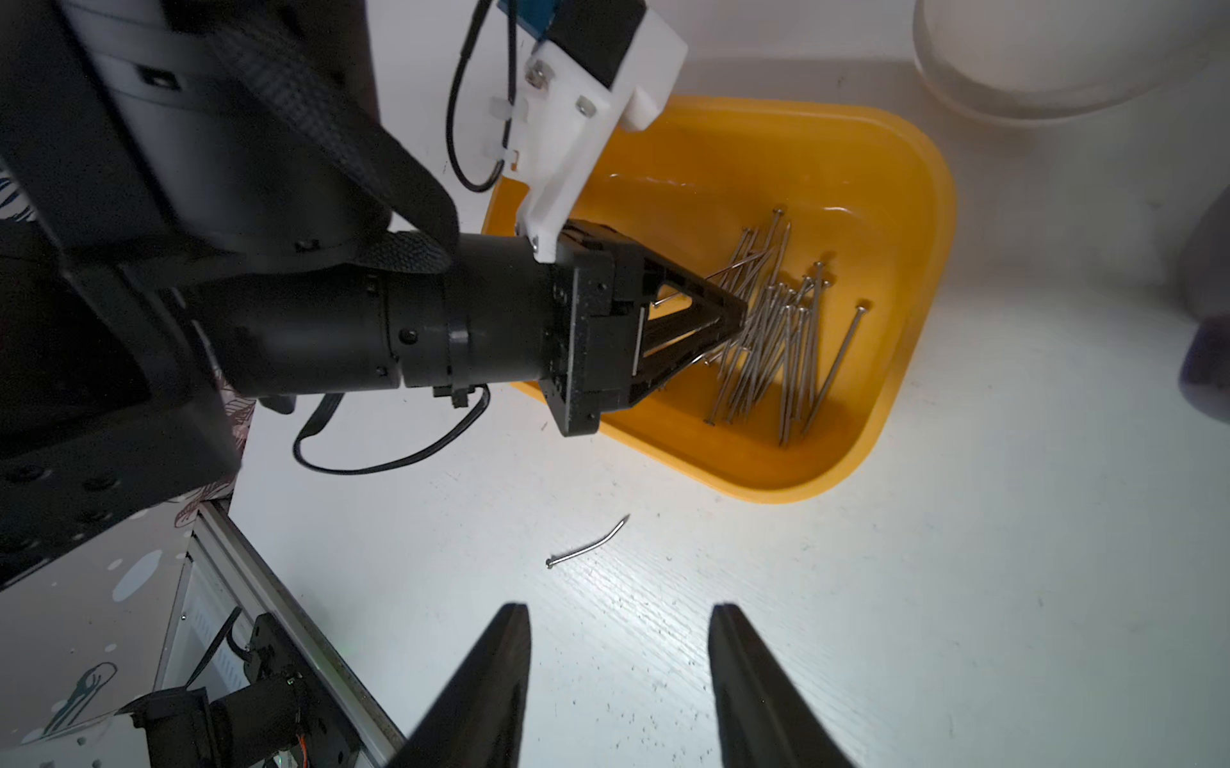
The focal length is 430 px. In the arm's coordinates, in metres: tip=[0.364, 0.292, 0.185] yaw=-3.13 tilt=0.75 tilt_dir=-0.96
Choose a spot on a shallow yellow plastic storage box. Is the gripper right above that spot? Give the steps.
Shallow yellow plastic storage box: pixel (694, 180)
Spot straight below the gripper: (758, 514)
Gap right in the picture ≈ -0.031 m
Gap up in the picture ≈ 0.191 m
Picture right, in the arm's axes = (cos(yaw), sin(yaw)) = (cos(-3.13), sin(-3.13)) = (-1.000, -0.012)
Picture up, in the arm's axes = (-sin(yaw), cos(yaw)) = (0.012, -1.000)
Move = gap right × picture right + gap up × picture up = -0.031 × (-1.000, -0.012) + 0.191 × (0.012, -1.000) = (0.033, -0.191) m
Target = tip + move = (0.364, 0.292) + (0.033, -0.191) = (0.397, 0.101) m
Length of the move = √(0.033² + (-0.191)²) = 0.194 m
Lined up (within 0.02 m)? 0.194 ≥ 0.02, so no
